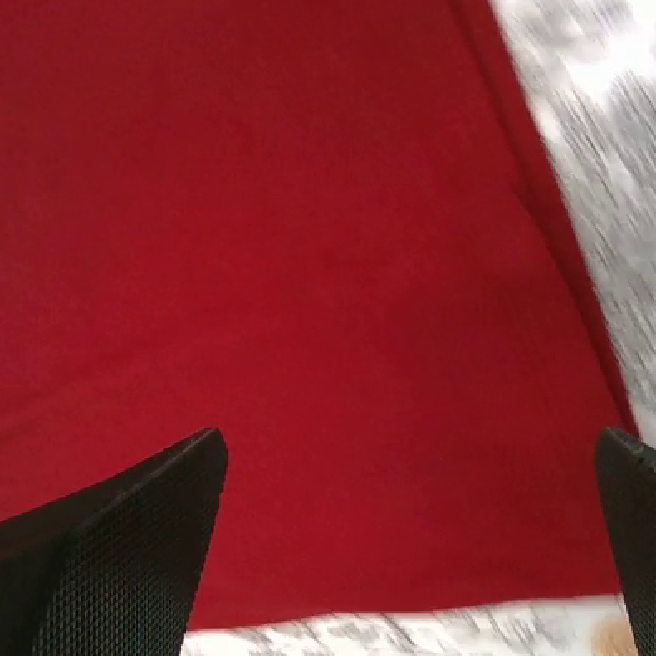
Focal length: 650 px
Give the lateral move that would center the gripper on the red cloth at <238, 195>. (Unit: centimeters)
left: 6.0 cm

How far forward must the end effector still travel before its fingertips draw level with the red cloth at <238, 195>? (Unit: centimeters)
roughly 10.8 cm

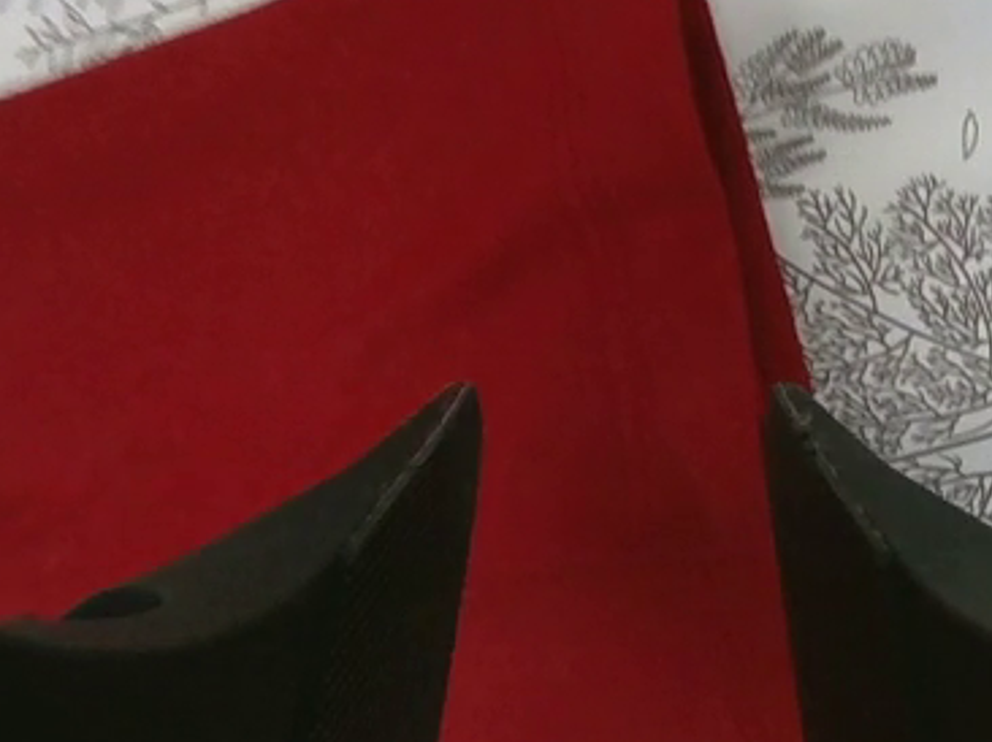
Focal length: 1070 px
Give the lateral move that would center the gripper on the red cloth at <90, 318>. (Unit: centimeters)
left: 10.6 cm

How far forward must the end effector still travel before its fingertips draw level with the red cloth at <90, 318>? (Unit: centimeters)
roughly 4.7 cm

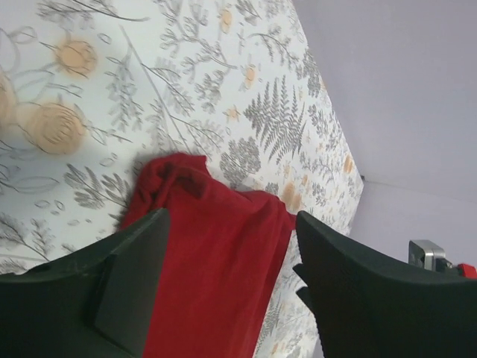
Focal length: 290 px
Give the lateral move that would center the gripper on the red cloth at <229, 238>. (Unit: centimeters)
left: 0.2 cm

How far forward must the end effector still travel before its fingertips draw level with the red cloth at <229, 238>? (Unit: centimeters)
roughly 5.0 cm

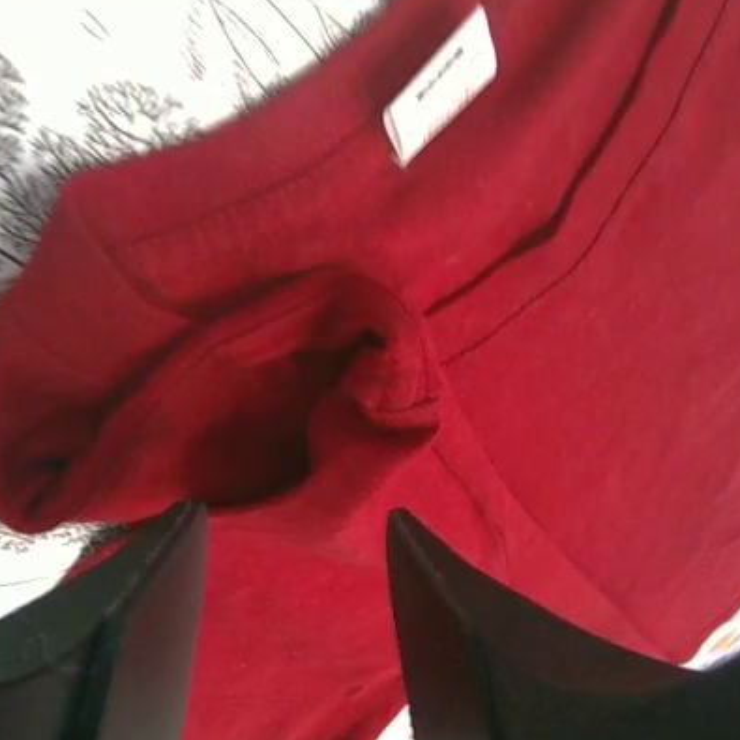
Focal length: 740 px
Give the lateral move that would center the gripper on the red cloth at <600, 338>. (Unit: centimeters)
right: 10.0 cm

How far forward must the end effector still travel before its fingertips draw level with the small white neck label at <463, 66>? (Unit: centimeters)
roughly 6.0 cm

